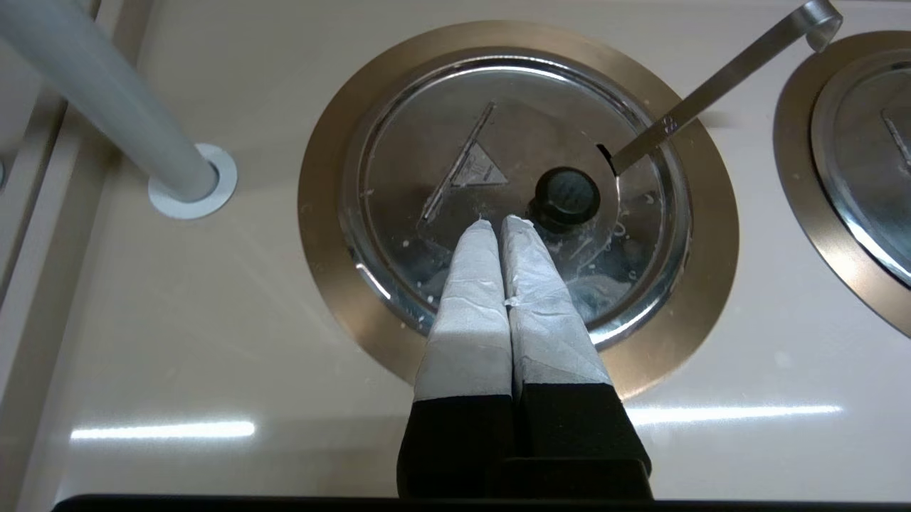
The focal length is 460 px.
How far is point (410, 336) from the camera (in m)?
0.290
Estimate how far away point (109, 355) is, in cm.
27.6
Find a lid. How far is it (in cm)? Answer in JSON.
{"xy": [440, 128], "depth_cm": 34.8}
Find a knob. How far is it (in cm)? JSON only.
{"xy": [567, 198], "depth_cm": 30.6}
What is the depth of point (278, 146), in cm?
33.7
